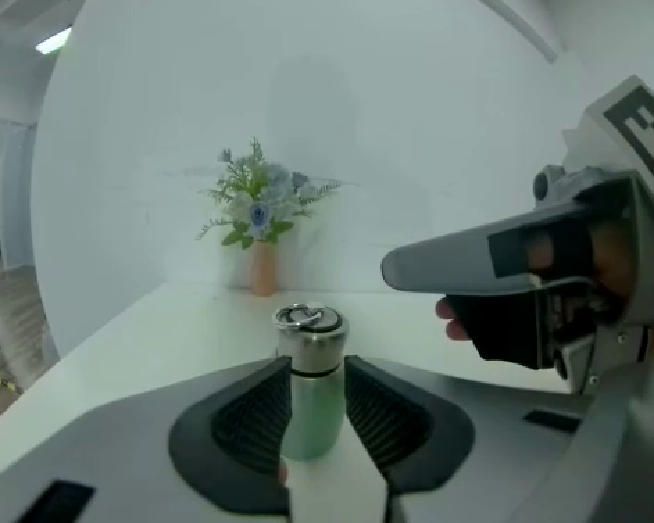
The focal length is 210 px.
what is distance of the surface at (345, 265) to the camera 21.7 inches
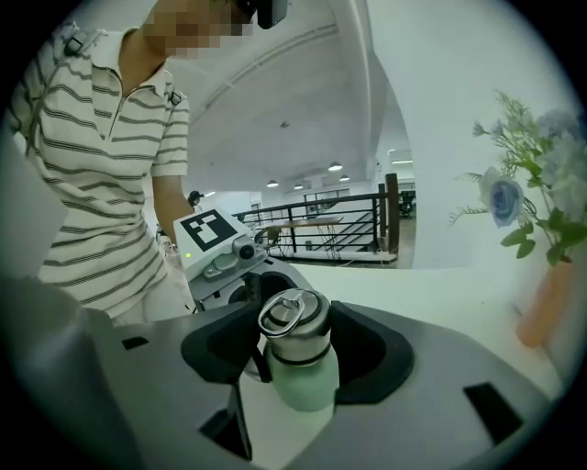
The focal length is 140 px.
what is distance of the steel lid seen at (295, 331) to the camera 2.9 inches
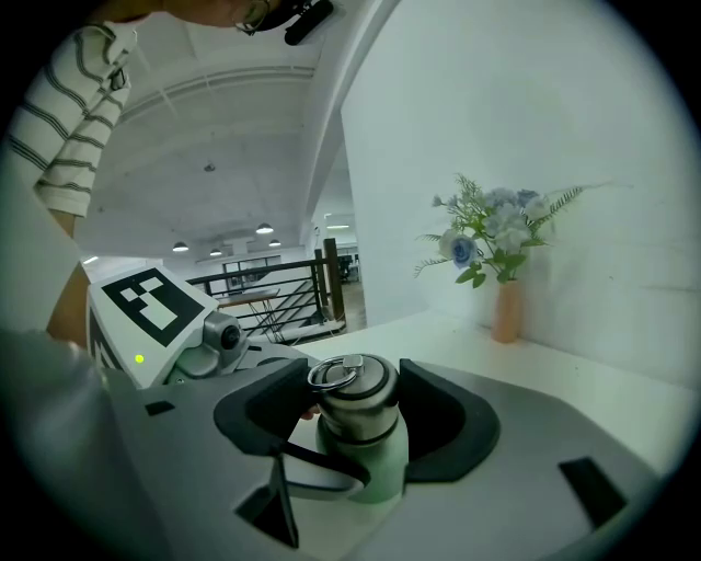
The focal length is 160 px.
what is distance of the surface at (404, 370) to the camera 3.1 inches
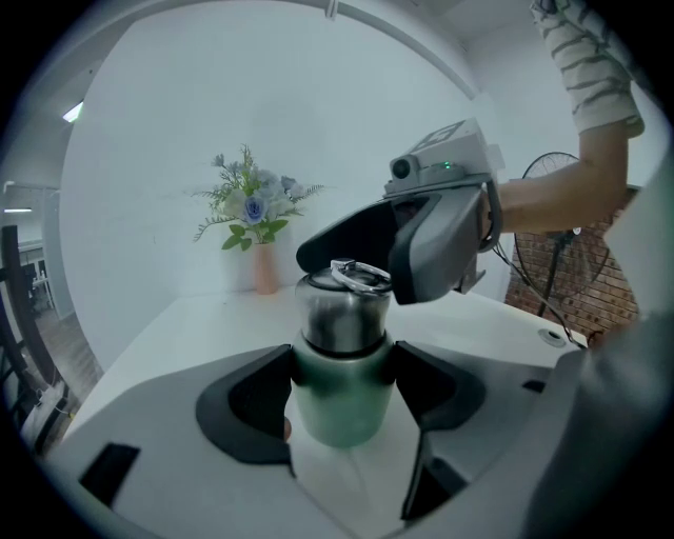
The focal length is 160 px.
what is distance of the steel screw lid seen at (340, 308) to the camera 3.1 inches
